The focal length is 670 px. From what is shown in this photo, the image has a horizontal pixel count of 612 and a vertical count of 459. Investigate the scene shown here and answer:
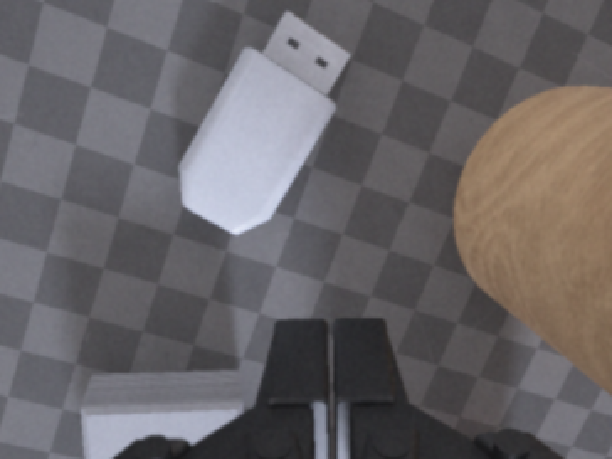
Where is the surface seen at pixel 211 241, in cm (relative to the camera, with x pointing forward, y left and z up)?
(13.9, 2.0, -0.3)

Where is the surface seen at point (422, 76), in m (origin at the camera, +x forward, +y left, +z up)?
(0.138, -0.024, 0.030)

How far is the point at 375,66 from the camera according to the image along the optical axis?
0.136 m

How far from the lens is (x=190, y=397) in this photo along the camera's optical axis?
0.434ft

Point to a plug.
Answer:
(261,126)

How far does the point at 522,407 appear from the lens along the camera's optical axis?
6.32 inches

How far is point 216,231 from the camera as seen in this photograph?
139mm

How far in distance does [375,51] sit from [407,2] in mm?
11

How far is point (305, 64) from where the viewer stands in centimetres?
12.8

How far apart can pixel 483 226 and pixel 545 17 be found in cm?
4.5

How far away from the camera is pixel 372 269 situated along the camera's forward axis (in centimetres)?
14.6

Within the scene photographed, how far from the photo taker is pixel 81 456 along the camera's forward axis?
0.480 feet

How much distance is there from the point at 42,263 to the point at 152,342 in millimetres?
27

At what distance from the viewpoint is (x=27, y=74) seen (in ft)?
0.416
